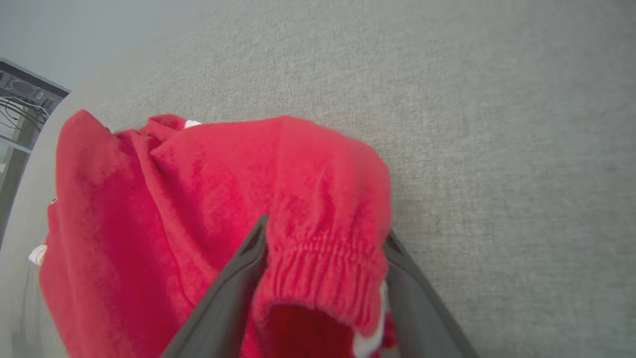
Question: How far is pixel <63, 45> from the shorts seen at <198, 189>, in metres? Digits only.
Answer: 0.871

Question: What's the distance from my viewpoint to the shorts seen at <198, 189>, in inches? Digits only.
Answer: 5.3

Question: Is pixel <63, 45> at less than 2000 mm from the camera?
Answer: yes

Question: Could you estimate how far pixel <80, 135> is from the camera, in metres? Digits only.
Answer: 0.165

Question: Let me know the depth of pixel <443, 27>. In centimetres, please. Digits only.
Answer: 11.1

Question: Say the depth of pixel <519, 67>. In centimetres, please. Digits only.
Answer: 9.1

